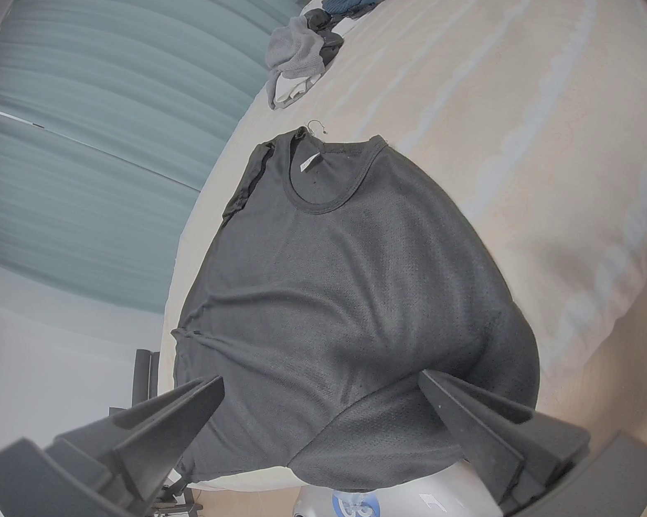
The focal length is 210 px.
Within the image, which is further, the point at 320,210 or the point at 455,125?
the point at 320,210

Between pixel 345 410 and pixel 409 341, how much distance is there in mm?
57

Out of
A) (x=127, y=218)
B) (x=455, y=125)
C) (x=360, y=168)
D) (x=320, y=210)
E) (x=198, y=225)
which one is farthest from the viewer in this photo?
(x=127, y=218)

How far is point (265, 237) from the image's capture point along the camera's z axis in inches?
10.36

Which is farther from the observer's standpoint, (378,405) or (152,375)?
(152,375)

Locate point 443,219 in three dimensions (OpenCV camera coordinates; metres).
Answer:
(0.067, -0.022, 0.110)

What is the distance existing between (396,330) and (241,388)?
0.192 m

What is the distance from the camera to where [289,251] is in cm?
21.2

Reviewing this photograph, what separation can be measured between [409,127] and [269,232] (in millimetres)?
189

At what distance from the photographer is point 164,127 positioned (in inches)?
43.73

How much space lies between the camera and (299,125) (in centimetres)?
32.1

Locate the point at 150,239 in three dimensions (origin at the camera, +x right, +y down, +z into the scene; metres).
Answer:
(-1.564, -0.189, 1.603)

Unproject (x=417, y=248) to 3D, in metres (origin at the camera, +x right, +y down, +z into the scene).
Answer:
(0.053, -0.006, 0.117)

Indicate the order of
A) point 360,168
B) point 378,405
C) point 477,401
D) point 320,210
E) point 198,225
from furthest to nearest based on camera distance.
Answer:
point 198,225, point 320,210, point 360,168, point 378,405, point 477,401

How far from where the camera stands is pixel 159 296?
6.724ft

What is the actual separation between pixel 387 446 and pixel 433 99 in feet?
0.793

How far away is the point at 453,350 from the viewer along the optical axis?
0.280ft

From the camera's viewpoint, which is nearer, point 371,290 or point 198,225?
point 371,290

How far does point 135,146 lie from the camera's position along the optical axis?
3.585 feet

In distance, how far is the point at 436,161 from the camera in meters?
0.127

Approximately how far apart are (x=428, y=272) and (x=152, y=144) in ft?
5.971

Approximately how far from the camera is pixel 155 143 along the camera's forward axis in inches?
45.33

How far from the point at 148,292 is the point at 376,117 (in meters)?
2.714
